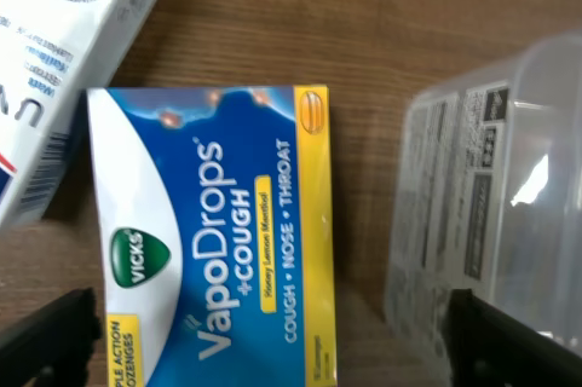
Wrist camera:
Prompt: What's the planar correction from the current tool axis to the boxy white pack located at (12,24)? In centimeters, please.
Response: Left by 7.4 cm, up by 6.1 cm.

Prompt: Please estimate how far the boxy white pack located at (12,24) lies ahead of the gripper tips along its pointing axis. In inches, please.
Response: Around 1.9 in.

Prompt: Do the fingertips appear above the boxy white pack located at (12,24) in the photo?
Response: No.

